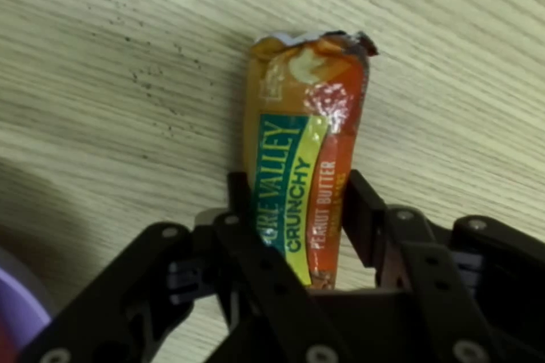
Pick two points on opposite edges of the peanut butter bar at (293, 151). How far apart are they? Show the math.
Physical size ≈ 3.8 cm
Edges: (243, 142), (351, 162)
Size in pixels = √((351 - 243)² + (162 - 142)²) = 110 px
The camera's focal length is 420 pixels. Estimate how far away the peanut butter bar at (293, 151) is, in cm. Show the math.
Depth = focal length · physical size / size in pixels = 420 · 3.8 / 110 = 14.5 cm
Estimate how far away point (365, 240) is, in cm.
14.0
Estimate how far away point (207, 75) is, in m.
0.162
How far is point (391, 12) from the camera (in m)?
0.164
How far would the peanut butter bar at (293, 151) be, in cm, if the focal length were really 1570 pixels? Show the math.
Depth = focal length · physical size / size in pixels = 1570 · 3.8 / 110 = 54.2 cm
